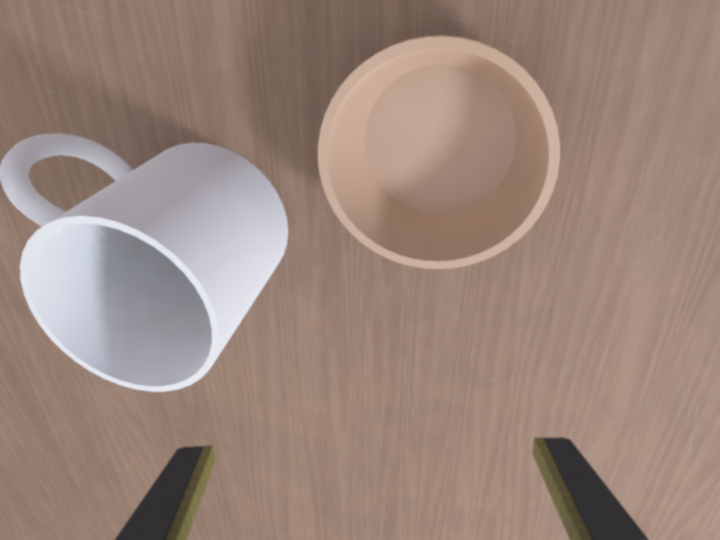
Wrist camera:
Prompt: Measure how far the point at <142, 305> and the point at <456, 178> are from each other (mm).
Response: 175 millimeters

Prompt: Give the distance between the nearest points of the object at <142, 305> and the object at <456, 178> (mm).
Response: 39 millimeters

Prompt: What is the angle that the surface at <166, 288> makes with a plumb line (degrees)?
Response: 0 degrees

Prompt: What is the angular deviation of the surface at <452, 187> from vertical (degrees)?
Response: 90 degrees

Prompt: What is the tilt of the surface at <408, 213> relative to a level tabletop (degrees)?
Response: 55 degrees

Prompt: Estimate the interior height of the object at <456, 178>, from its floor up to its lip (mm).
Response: 30 millimeters

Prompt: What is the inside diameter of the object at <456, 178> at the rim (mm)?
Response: 90 millimeters

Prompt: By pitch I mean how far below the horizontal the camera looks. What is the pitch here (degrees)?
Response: 57 degrees

